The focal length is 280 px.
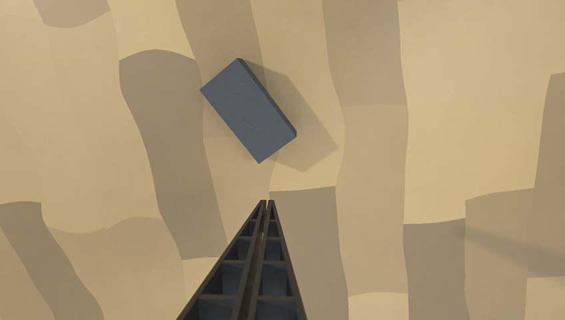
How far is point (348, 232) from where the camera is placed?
0.282 meters

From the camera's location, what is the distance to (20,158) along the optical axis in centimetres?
27.7

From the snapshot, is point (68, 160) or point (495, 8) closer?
point (495, 8)

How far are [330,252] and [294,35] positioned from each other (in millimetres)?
209

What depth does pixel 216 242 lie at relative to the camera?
0.294m

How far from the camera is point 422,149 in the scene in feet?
0.831

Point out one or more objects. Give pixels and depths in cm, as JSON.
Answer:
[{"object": "block", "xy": [248, 110], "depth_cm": 22.7}]

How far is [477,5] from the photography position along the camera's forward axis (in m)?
0.218

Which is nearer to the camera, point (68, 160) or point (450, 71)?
point (450, 71)

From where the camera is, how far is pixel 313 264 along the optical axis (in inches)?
11.62

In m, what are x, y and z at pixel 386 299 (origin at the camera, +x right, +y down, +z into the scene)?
(0.112, 0.150, 0.303)

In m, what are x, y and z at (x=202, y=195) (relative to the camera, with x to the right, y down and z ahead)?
(-0.079, 0.035, 0.279)

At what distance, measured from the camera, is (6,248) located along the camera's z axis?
1.018ft

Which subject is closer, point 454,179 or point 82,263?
point 454,179

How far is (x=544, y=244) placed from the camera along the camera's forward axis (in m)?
0.274

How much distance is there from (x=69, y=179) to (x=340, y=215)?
10.72 inches

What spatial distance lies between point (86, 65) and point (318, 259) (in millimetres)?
284

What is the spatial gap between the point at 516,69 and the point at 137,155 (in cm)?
33.9
